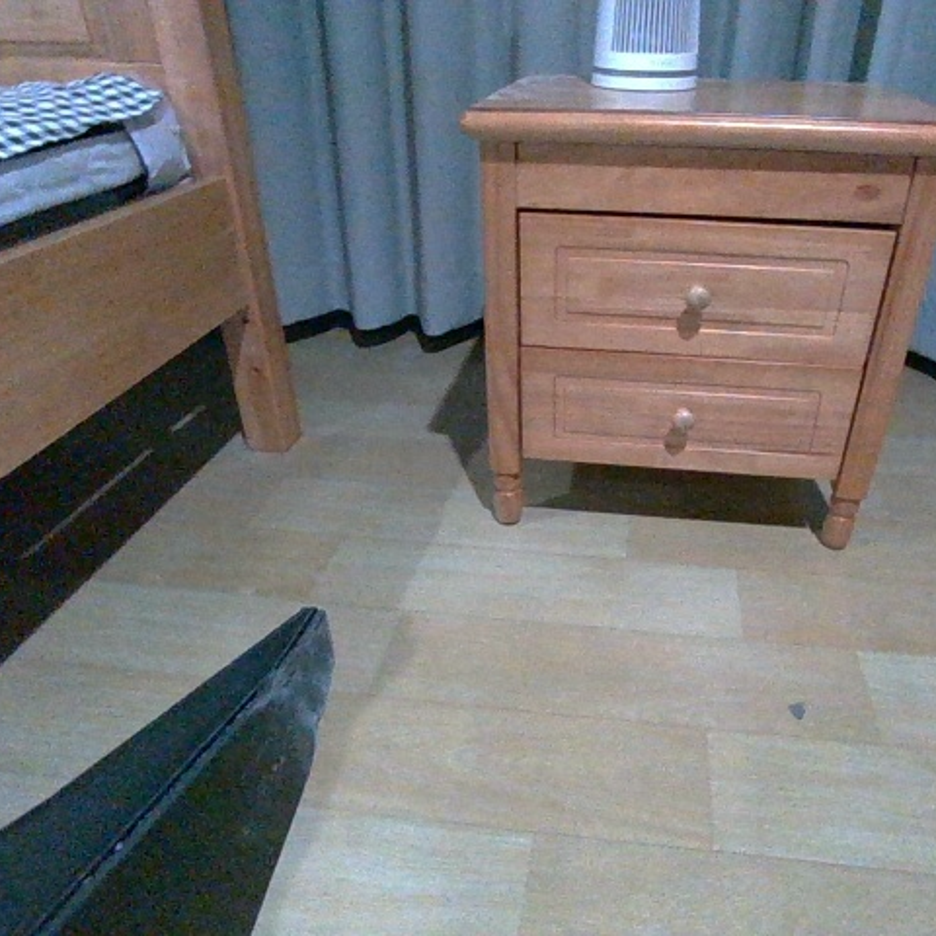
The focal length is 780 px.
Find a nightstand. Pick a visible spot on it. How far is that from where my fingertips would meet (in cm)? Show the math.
Where the fingertips would meet: pixel (637, 643), depth ≈ 10.2 cm
Nightstand: pixel (710, 254), depth ≈ 76.0 cm
Ahead = object depth - fingertip depth = 76.0 - 10.2 = 65.8 cm
Right of the fingertips ≈ 13.0 cm
Down from the fingertips ≈ -24.1 cm
Straight-line distance = √(ahead² + right² + down²) = √(65.8² + 13.0² + (-24.1)²) = 71.3 cm
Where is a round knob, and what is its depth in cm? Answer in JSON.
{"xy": [697, 297], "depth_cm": 77.6}
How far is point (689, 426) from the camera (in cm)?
84.7
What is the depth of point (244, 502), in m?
1.01
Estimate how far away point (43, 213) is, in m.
0.68
